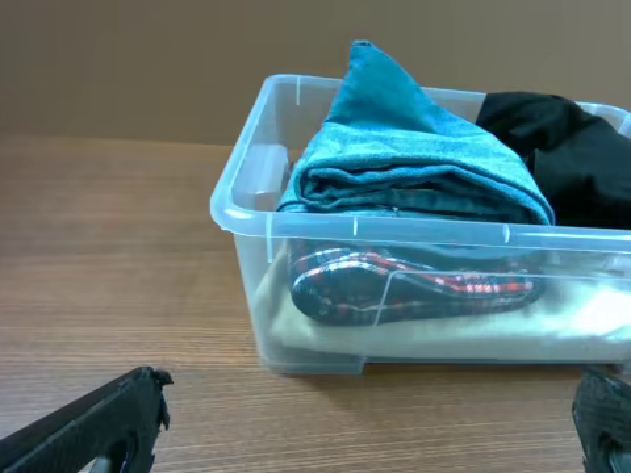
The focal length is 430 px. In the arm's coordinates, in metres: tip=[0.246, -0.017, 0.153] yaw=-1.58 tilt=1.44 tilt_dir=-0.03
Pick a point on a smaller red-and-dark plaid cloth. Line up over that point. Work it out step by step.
Smaller red-and-dark plaid cloth: at (397, 281)
Spot straight below the gripper: below the image
Offset right in the image ≈ 0.024 m
Offset up in the image ≈ 0.127 m
Image right, in the arm's axes = (cos(yaw), sin(yaw)) = (cos(-1.58), sin(-1.58)) = (-0.009, -1.000)
Image up, in the arm's axes = (-sin(yaw), cos(yaw)) = (1.000, -0.009)
Move = offset right * image right + offset up * image up = 0.024 * (-0.009, -1.000) + 0.127 * (1.000, -0.009) = (0.127, -0.025) m
Goal = tip + move = (0.246, -0.017) + (0.127, -0.025) = (0.373, -0.042) m
Distance to move = sqrt(0.127^2 + (-0.025)^2) = 0.129 m
Already lined up (within 0.02 m)? 0.129 >= 0.02, so no
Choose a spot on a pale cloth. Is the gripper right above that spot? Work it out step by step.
Pale cloth: at (581, 322)
Spot straight below the gripper: below the image
Offset right in the image ≈ 0.157 m
Offset up in the image ≈ 0.148 m
Image right, in the arm's axes = (cos(yaw), sin(yaw)) = (cos(-1.58), sin(-1.58)) = (-0.009, -1.000)
Image up, in the arm's axes = (-sin(yaw), cos(yaw)) = (1.000, -0.009)
Move = offset right * image right + offset up * image up = 0.157 * (-0.009, -1.000) + 0.148 * (1.000, -0.009) = (0.147, -0.158) m
Goal = tip + move = (0.246, -0.017) + (0.147, -0.158) = (0.393, -0.175) m
Distance to move = sqrt(0.147^2 + (-0.158)^2) = 0.216 m
Lined up (within 0.02 m)? 0.216 >= 0.02, so no
